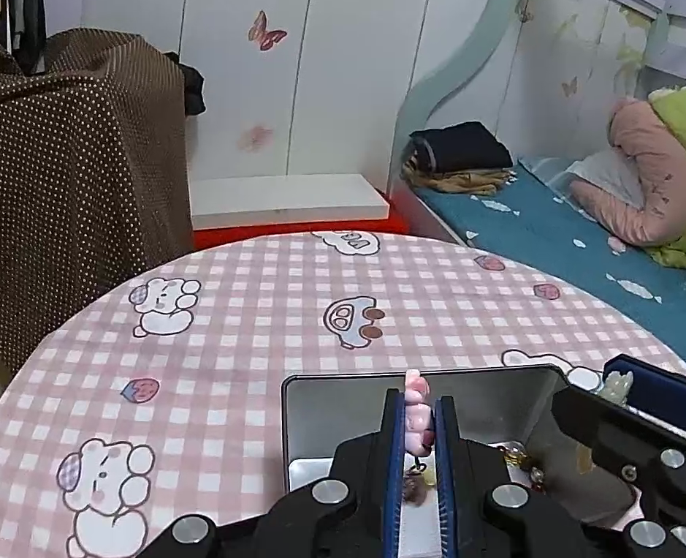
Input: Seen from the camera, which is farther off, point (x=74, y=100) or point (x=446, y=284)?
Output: Point (x=74, y=100)
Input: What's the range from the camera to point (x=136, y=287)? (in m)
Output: ~0.368 m
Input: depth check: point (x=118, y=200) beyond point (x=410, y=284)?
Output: Yes
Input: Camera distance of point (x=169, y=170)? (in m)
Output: ~0.958 m
